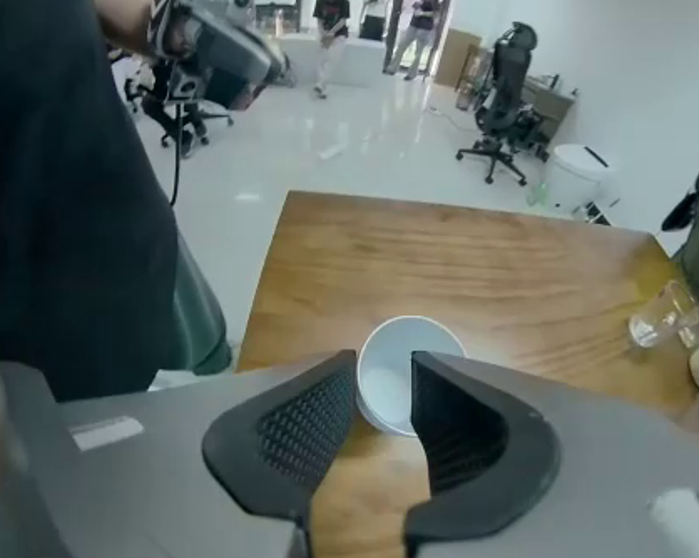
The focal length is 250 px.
- distance from camera to the point at (335, 350): 26.7 cm
- estimated depth of the point at (331, 266): 32.4 cm
- measured depth of the white cup at (407, 343): 19.3 cm
- distant one of the point at (353, 35), the point at (591, 346): The point at (353, 35)
